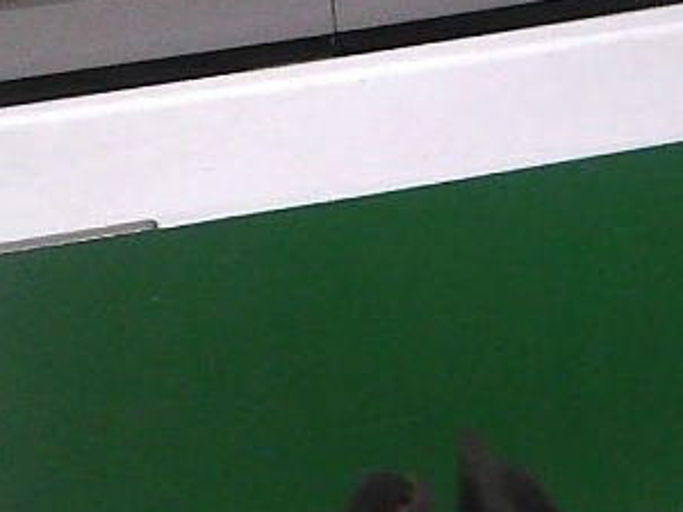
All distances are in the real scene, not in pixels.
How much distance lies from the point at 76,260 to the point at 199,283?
4.5 centimetres

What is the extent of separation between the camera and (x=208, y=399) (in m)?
0.35

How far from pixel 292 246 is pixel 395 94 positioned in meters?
0.18

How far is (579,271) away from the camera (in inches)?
14.65

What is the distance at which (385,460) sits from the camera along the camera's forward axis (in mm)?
331

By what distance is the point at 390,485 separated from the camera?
0.11 metres

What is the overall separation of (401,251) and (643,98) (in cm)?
20.5

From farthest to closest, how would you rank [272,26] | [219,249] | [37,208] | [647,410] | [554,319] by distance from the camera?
[272,26]
[37,208]
[219,249]
[554,319]
[647,410]

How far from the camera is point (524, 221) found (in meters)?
0.39

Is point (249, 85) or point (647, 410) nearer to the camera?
point (647, 410)

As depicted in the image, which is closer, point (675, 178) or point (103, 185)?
point (675, 178)

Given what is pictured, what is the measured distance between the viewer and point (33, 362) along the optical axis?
36.7 centimetres

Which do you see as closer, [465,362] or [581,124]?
[465,362]

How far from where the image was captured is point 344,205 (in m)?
0.40

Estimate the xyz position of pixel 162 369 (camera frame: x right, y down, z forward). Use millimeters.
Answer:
(-56, 36, 360)

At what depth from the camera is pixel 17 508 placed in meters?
0.33

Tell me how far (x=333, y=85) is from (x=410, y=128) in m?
0.05

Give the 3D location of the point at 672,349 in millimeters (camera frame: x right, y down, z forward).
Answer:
(105, 30, 347)

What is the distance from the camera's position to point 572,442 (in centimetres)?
32.9

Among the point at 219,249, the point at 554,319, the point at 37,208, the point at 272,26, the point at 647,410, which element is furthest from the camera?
the point at 272,26

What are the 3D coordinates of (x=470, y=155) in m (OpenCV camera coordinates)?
(0.059, -0.046, 0.513)

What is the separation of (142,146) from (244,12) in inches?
3.23

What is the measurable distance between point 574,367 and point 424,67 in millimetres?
250
